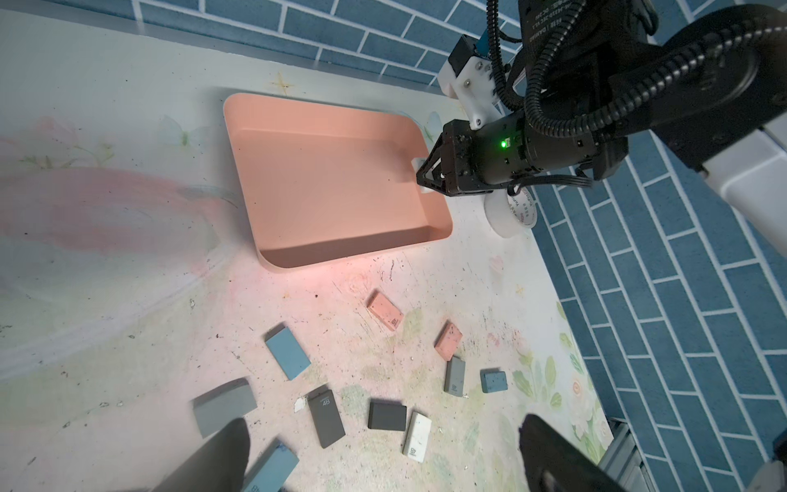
Prompt: Which way is the blue eraser @ (288, 352), left or right of the gripper jaws?
Response: Left.

Prompt: Up or down, and how much, to bring the fingers in line with the blue-grey eraser @ (269, 474) in the wrist camera picture?
Response: 18 cm down.

Prompt: What distance lies between the salmon-pink storage box @ (334, 199) and the tips of the gripper?
Response: 30 cm.

Prompt: How far do the arm's fingertips sit from the grey-blue eraser @ (228, 402)?
Response: 21 cm.

Prompt: my fingertips and the white eraser @ (416, 441), less than 10 cm apart?
Response: Nope.

